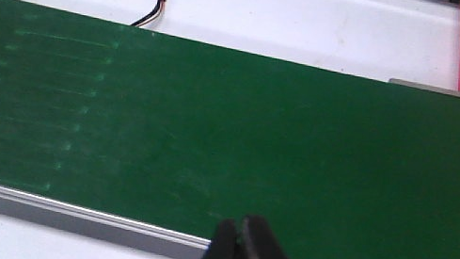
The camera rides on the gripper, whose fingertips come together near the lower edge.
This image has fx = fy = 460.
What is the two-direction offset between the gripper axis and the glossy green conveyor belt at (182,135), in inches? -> To center the glossy green conveyor belt at (182,135) on the tool axis, the gripper moves 1.7 in to the left and 1.8 in down.
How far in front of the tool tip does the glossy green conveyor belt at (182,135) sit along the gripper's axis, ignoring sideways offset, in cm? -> The glossy green conveyor belt at (182,135) is 19.9 cm ahead.
